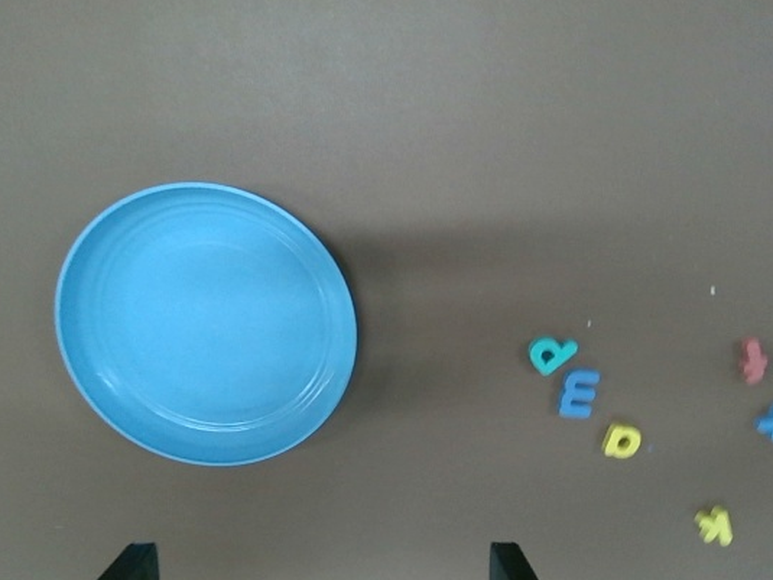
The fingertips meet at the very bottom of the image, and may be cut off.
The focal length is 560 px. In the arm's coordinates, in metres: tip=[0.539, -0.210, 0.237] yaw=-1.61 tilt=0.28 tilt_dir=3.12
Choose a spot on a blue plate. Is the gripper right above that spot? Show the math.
Blue plate: pixel (207, 324)
Spot straight below the gripper: (342, 316)
Gap right in the picture ≈ -0.095 m
Gap up in the picture ≈ -0.009 m
Picture right, in the arm's axes = (cos(yaw), sin(yaw)) = (cos(-1.61), sin(-1.61)) = (-0.039, -0.999)
Picture up, in the arm's axes = (-sin(yaw), cos(yaw)) = (0.999, -0.039)
Move = gap right × picture right + gap up × picture up = -0.095 × (-0.039, -0.999) + (-0.009) × (0.999, -0.039) = (-0.005, 0.095) m
New position = tip + move = (0.539, -0.210) + (-0.005, 0.095) = (0.534, -0.115) m
Distance to move = √((-0.005)² + 0.095²) = 0.095 m
Lined up (within 0.02 m)? 0.095 ≥ 0.02, so no
